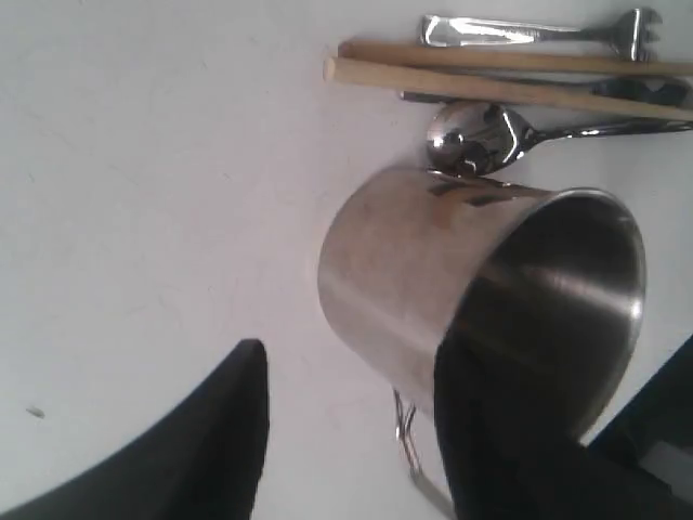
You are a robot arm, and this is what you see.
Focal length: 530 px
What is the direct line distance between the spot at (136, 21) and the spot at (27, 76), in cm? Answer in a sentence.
The 3D distance between the spot at (136, 21) and the spot at (27, 76) comes to 3.3cm.
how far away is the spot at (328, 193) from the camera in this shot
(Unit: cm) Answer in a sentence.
The distance between the camera and the spot at (328, 193) comes out to 19.6cm.
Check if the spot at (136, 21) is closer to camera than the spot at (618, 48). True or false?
true
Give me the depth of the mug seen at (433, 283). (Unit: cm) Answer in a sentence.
The estimated depth of the mug seen at (433, 283) from the camera is 14.6cm.
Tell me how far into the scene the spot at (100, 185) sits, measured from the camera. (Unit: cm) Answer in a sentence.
The range from the camera to the spot at (100, 185) is 15.6cm.
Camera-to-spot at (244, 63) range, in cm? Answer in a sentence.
The distance from the camera to the spot at (244, 63) is 17.1cm.
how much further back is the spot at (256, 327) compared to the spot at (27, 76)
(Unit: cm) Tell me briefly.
Depth-wise, the spot at (256, 327) exceeds the spot at (27, 76) by 4.8cm.
